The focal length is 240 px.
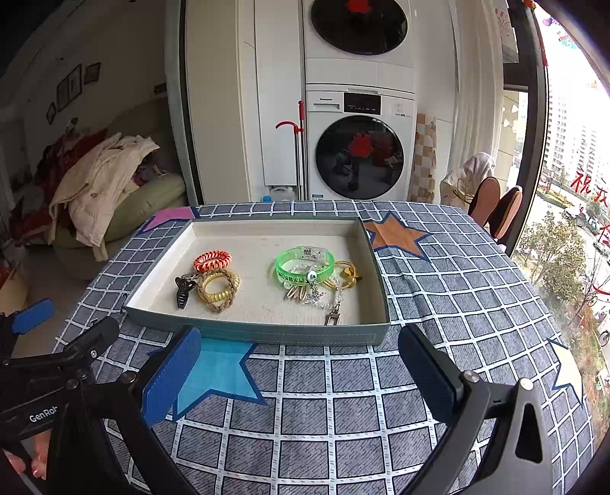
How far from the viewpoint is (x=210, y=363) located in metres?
0.202

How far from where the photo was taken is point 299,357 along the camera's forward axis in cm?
20.9

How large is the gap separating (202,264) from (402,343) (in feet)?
0.863

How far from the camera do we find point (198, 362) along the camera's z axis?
20.2cm

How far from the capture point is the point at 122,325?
0.757 feet

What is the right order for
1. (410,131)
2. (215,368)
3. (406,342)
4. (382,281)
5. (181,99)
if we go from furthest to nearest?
1. (410,131)
2. (181,99)
3. (382,281)
4. (215,368)
5. (406,342)

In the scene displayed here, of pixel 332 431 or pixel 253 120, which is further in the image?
pixel 253 120

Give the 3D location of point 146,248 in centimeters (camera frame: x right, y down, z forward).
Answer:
(-28.9, -2.2, 38.1)

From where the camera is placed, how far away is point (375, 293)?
24.9 cm

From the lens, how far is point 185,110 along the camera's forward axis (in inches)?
33.28

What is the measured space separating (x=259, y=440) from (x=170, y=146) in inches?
53.30

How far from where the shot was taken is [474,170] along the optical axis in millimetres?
738

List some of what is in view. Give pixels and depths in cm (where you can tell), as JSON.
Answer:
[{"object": "table", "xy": [343, 419], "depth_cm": 15.7}, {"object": "orange coil hair tie", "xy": [212, 260]}, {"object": "green translucent bangle", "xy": [304, 265]}, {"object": "metal clasp", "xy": [333, 315], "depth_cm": 24.1}, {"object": "braided brown band", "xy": [218, 290]}, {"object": "shallow grey-green box", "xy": [267, 333], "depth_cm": 20.7}]

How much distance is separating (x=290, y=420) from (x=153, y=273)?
9.91 inches

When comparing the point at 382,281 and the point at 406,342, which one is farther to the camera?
the point at 382,281

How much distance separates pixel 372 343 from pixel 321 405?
0.256 ft

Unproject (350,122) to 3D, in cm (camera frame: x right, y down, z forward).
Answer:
(27.0, -71.7, 105.0)

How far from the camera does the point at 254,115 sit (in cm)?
108.0
